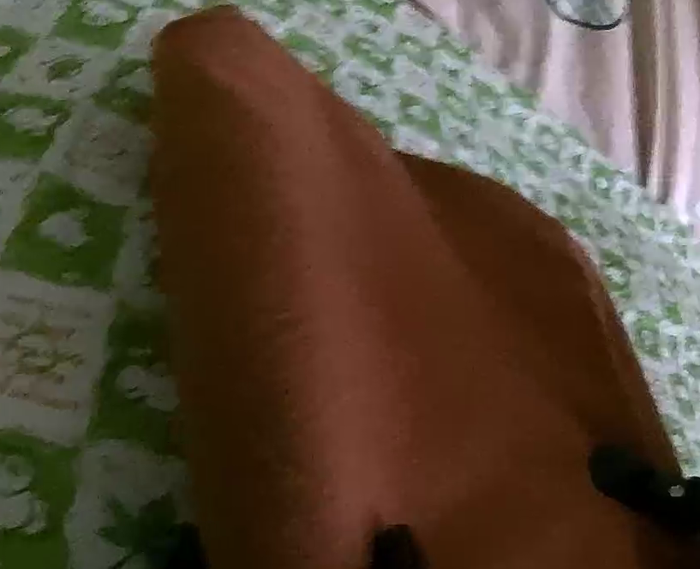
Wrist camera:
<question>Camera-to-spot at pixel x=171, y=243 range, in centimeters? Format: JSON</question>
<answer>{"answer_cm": 13.3}</answer>
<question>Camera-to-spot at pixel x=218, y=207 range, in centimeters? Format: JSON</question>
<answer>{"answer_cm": 13.1}</answer>
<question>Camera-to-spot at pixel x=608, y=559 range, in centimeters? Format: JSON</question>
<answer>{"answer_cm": 16.0}</answer>
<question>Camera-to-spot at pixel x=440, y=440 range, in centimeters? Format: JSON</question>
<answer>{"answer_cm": 15.8}</answer>
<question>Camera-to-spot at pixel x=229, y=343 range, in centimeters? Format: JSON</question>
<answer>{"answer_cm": 11.5}</answer>
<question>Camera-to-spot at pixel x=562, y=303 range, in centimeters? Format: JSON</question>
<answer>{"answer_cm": 23.9}</answer>
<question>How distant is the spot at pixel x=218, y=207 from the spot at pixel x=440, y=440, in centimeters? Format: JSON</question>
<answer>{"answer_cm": 9.5}</answer>
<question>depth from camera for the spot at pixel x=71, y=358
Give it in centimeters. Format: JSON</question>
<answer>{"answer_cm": 13.3}</answer>
